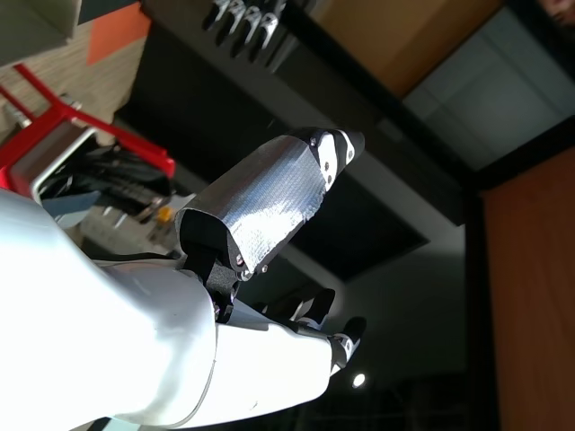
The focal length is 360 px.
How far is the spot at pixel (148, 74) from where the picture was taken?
Around 275.5 centimeters.
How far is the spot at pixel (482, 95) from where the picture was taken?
Around 192.4 centimeters.
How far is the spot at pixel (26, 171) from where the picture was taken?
Around 110.2 centimeters.
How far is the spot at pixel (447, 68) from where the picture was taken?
Around 192.0 centimeters.
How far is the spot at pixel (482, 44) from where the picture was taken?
Around 178.0 centimeters.
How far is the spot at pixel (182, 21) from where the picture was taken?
Around 219.3 centimeters.
